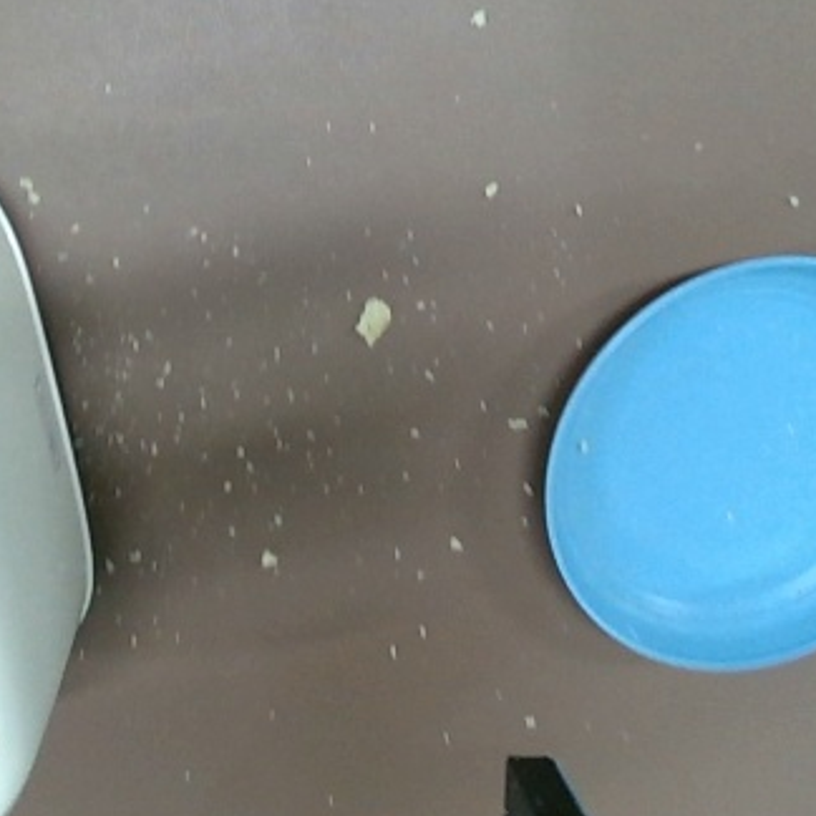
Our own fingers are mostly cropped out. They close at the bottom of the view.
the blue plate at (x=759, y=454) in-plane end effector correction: 9 inches right; 1 inch up.
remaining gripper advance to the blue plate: 12 inches.
